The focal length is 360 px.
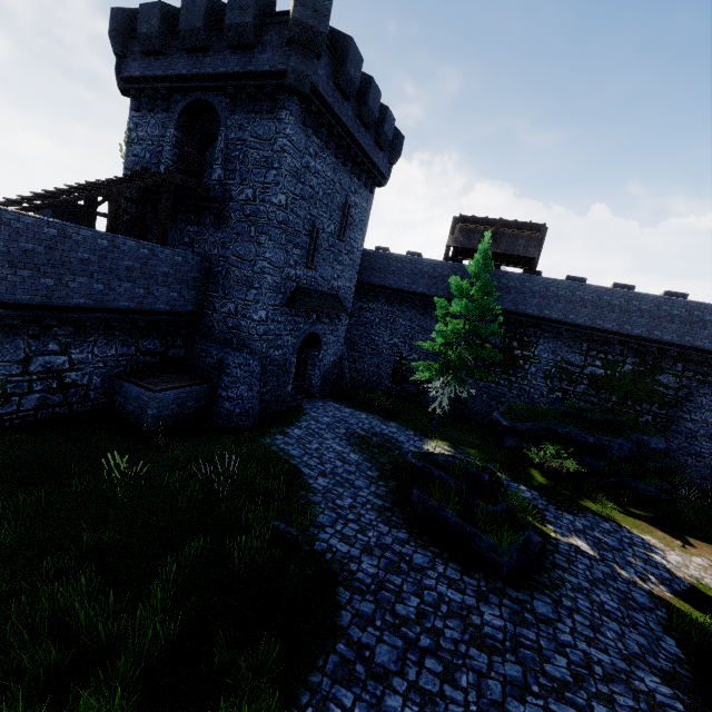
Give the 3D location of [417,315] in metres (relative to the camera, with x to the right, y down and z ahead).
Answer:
(4.69, -3.08, 27.02)

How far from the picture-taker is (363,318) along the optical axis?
28.7m

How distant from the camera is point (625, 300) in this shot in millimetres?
21578

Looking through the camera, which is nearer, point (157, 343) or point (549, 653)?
point (549, 653)

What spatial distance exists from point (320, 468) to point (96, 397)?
9.06 m

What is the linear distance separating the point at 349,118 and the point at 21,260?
14.6 meters

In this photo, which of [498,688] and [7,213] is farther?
[7,213]

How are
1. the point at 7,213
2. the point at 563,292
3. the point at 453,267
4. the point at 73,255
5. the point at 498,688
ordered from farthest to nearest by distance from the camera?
the point at 453,267
the point at 563,292
the point at 73,255
the point at 7,213
the point at 498,688

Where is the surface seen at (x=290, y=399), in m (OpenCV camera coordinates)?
(-3.63, 2.45, 19.86)

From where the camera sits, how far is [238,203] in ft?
50.9

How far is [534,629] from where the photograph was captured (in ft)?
24.0

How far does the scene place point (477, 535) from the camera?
370 inches

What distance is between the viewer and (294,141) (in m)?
14.8

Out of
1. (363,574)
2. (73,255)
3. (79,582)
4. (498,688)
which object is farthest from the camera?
(73,255)

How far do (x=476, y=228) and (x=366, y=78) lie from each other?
12.9m

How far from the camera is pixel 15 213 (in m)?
9.79

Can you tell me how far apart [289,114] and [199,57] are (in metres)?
5.07

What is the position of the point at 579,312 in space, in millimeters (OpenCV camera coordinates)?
(14127, -2783, 22547)

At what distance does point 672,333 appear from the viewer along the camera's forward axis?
68.3 ft

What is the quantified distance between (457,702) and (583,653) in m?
2.94

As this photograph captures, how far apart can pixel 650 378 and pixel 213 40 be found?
28.9 m

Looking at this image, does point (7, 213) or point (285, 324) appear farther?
point (285, 324)

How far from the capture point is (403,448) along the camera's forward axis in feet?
54.7
